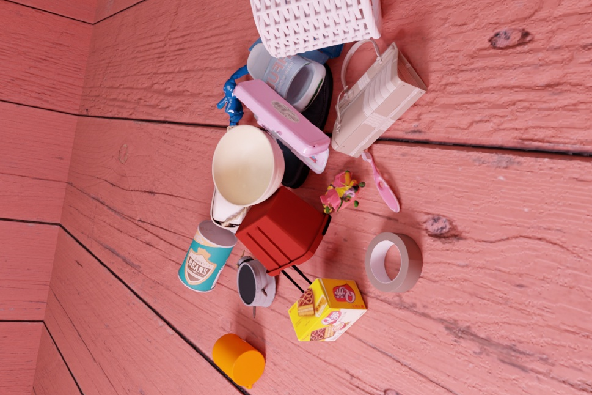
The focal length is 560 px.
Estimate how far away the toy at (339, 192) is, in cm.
100.2
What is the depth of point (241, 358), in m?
1.157
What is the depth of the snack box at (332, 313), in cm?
96.3
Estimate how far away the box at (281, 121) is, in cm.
103.8
